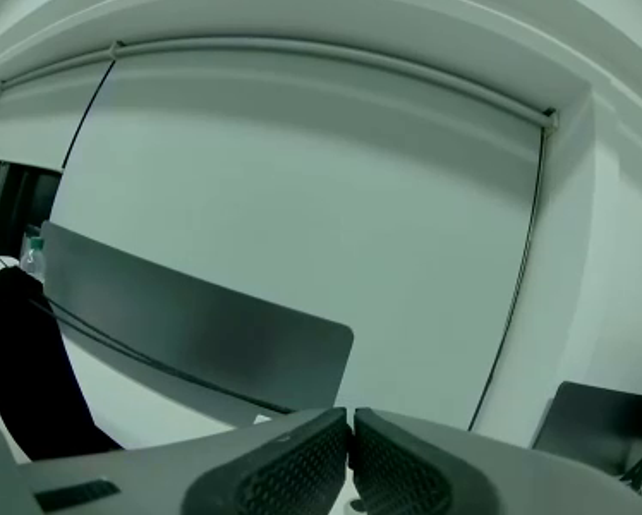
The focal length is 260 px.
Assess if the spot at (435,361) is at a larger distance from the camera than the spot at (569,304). Yes.
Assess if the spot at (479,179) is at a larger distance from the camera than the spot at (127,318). Yes.
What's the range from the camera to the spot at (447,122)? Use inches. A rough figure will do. The estimated depth of the spot at (447,122) from the camera is 27 in.
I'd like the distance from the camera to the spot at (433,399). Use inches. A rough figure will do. The distance between the lens and the spot at (433,399) is 24 in.
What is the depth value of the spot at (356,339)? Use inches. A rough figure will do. The depth at the spot at (356,339) is 26 in.
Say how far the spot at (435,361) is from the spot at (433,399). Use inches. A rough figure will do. distance from the spot at (435,361) to the spot at (433,399) is roughly 4 in
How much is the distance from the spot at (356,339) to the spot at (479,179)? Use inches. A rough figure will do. A string stretched from the spot at (356,339) to the spot at (479,179) would measure 22 in.
